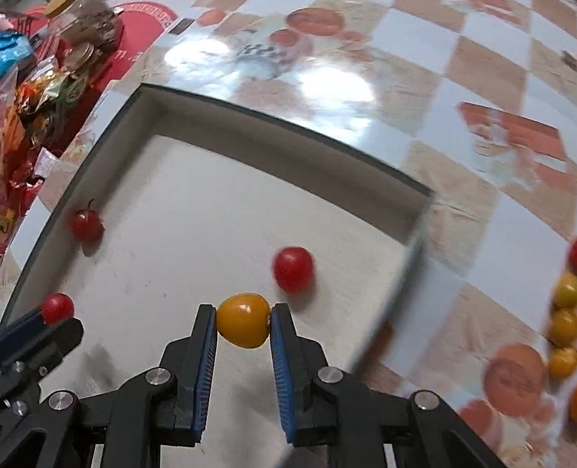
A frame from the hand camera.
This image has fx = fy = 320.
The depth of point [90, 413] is 6.0cm.
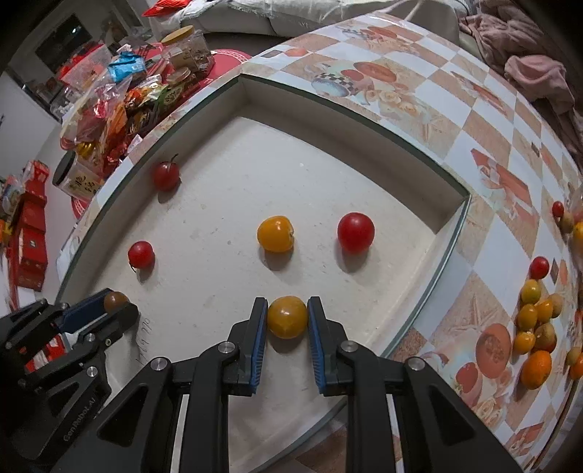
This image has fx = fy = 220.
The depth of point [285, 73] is 19.4cm.
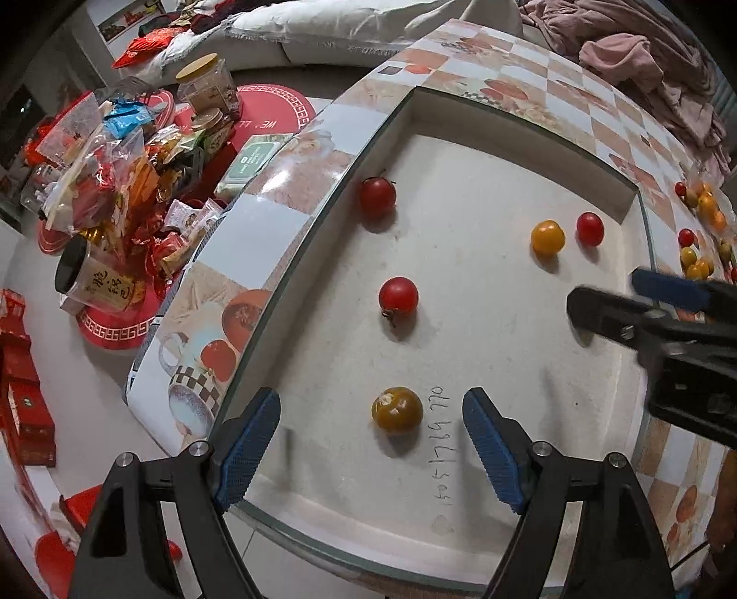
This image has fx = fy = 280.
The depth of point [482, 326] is 14.5cm.
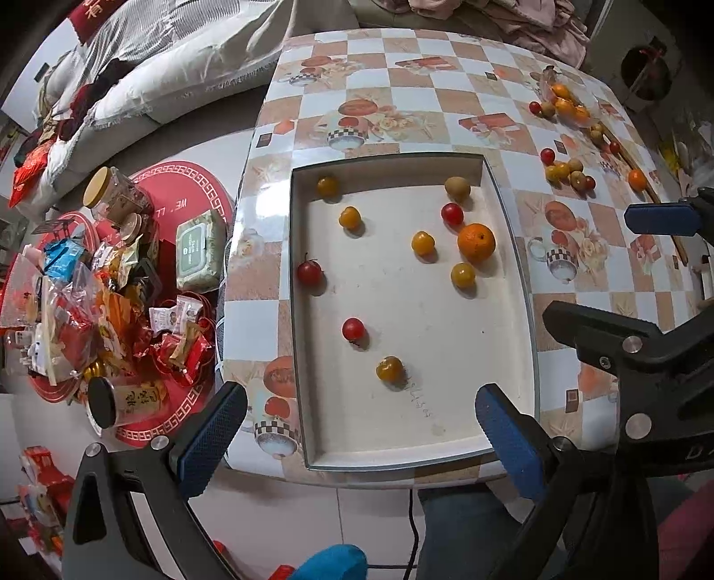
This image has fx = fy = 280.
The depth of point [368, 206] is 27.8cm.
